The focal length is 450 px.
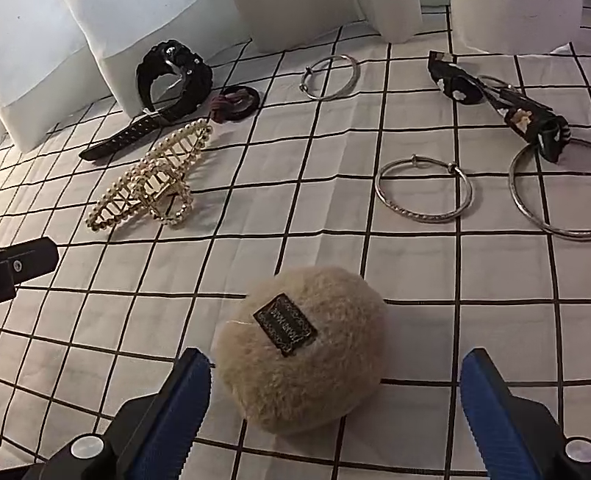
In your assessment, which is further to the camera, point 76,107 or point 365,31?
point 76,107

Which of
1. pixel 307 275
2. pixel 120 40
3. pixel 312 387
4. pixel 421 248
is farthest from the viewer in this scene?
pixel 120 40

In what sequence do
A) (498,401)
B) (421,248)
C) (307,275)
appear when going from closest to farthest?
(498,401) → (307,275) → (421,248)

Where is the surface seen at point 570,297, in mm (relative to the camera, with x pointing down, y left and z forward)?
(26, -124, 177)

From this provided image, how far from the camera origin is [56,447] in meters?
0.222

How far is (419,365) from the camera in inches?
7.32

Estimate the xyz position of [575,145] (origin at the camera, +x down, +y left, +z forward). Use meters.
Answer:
(-0.056, -0.160, 0.221)

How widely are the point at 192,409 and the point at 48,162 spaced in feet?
1.343

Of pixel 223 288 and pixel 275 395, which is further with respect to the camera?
pixel 223 288

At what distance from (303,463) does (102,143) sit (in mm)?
307

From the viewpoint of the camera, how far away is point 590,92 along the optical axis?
237 mm

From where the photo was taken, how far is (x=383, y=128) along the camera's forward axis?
27.4 centimetres

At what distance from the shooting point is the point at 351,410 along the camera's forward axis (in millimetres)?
185

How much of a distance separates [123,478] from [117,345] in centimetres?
19.5

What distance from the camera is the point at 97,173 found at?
0.363 meters

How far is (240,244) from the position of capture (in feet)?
0.847

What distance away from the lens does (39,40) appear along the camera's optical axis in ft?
1.250

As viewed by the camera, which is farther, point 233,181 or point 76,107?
point 76,107

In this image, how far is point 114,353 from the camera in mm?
247

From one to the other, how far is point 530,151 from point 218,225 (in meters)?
0.190

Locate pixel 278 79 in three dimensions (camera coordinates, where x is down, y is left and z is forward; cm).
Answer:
(-12.7, 1.5, 34.4)

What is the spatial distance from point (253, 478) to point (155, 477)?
11.9 cm

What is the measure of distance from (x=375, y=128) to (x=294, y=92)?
0.271 ft
